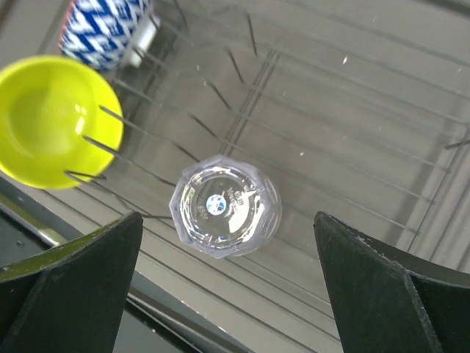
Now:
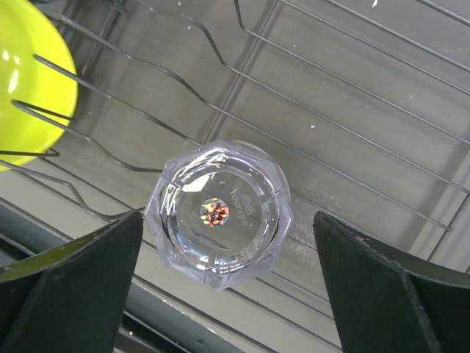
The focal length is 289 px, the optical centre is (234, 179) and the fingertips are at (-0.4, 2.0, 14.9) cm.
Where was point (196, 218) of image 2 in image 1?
[203, 208]
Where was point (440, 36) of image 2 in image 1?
[397, 84]
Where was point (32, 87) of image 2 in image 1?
[92, 128]
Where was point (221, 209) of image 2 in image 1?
[221, 202]
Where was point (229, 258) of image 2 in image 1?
[225, 237]
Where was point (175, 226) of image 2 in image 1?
[189, 215]
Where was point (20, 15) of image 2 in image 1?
[88, 80]
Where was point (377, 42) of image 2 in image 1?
[348, 89]
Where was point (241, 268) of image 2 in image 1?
[234, 244]
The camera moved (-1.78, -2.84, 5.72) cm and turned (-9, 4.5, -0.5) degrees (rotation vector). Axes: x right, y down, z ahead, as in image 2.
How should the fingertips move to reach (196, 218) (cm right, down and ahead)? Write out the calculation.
In image 1: (203, 208)
Lens distortion: small
Corrected for the turn = (203, 208) rotated by (9, -4.5, 0.5) degrees = (180, 162)
Disparity in y = 162 - 218 = -56 px
Pixels from centre = 162 - 179 = -17 px
Depth = (focal length * move down - pixels from centre * move ahead) / disparity = (289 * (-2.84) - (-17) * 5.72) / (-56) = (-820.76 - (-97.24)) / (-56) = -723.52 / (-56) = 12.9 cm
Right of the camera = (x - centre x) * depth / focal length = (196 - 234) * 12.9 / 289 = -1.7 cm
Down from the camera = (y - centre y) * depth / focal length = (218 - 179) * 12.9 / 289 = 1.7 cm
From the fingertips = (right, down, depth) - fingertips = (-1.7, 1.7, 12.9) - (-0.4, 2.0, 14.9) = (-1.3, -0.3, -2.0) cm
If I closed now, would that point be between the fingertips? maybe
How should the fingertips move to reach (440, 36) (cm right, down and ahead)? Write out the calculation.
In image 1: (397, 84)
Lens distortion: small
Corrected for the turn = (397, 84) rotated by (9, -4.5, 0.5) degrees = (379, 37)
Disparity in x = 379 - 440 = -61 px
Pixels from centre = 379 - 234 = 145 px
Depth = (focal length * move right - pixels from centre * move ahead) / disparity = (289 * (-1.78) - 145 * 5.72) / (-61) = (-514.42 - 829.4) / (-61) = -1343.82 / (-61) = 22.0 cm
Right of the camera ~ 15.9 cm
Down from the camera ~ -11.0 cm
From the fingertips = (right, down, depth) - fingertips = (15.9, -11.0, 22.0) - (-0.4, 2.0, 14.9) = (16.3, -13.0, 7.1) cm
If I closed now, would that point be between the fingertips? no
